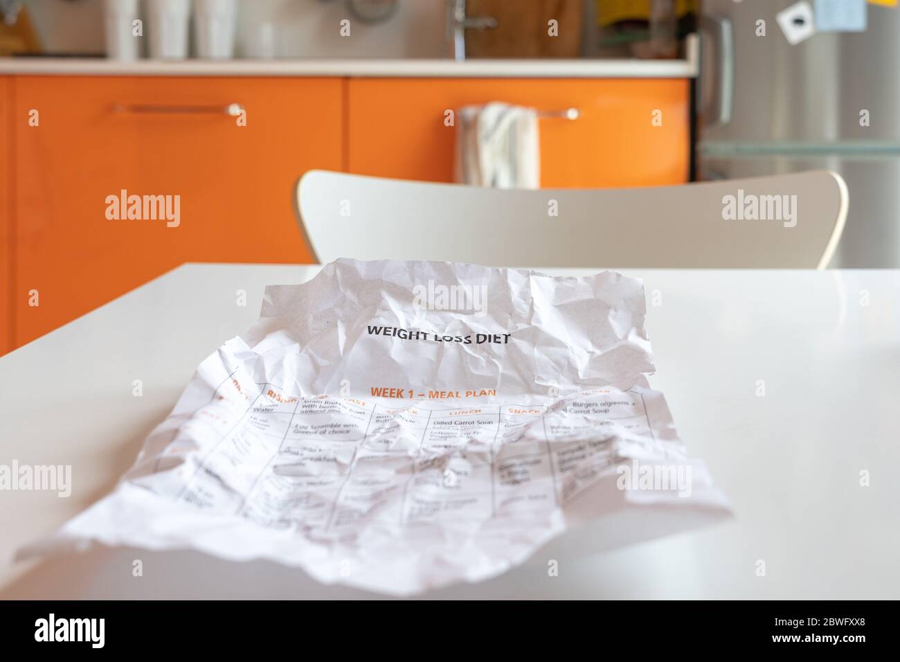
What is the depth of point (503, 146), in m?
2.150
